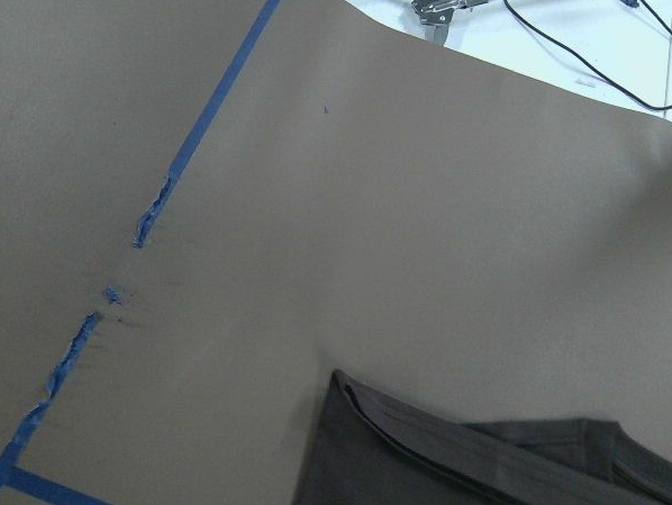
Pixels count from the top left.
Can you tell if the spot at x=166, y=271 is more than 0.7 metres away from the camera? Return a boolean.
False
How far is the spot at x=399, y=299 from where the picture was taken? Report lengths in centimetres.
About 34.4 centimetres.
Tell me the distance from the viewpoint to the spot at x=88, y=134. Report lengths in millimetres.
About 368 millimetres.
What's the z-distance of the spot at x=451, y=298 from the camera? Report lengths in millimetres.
About 349 millimetres.
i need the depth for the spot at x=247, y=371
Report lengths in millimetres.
About 314 millimetres.
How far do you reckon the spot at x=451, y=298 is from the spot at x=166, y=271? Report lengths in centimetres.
About 18.6 centimetres.
